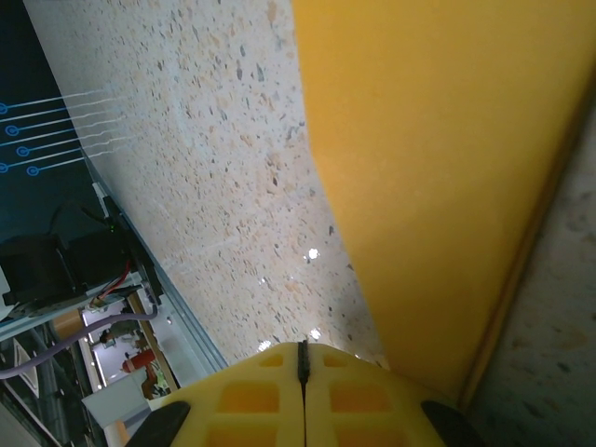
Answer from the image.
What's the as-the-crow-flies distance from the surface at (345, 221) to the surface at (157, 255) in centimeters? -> 29.8
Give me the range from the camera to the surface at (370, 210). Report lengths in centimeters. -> 6.5
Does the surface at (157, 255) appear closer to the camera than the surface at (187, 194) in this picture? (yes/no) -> no
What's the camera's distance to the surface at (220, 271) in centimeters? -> 17.1
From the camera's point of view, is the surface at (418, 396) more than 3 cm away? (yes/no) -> yes
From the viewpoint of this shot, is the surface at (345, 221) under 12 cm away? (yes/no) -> yes
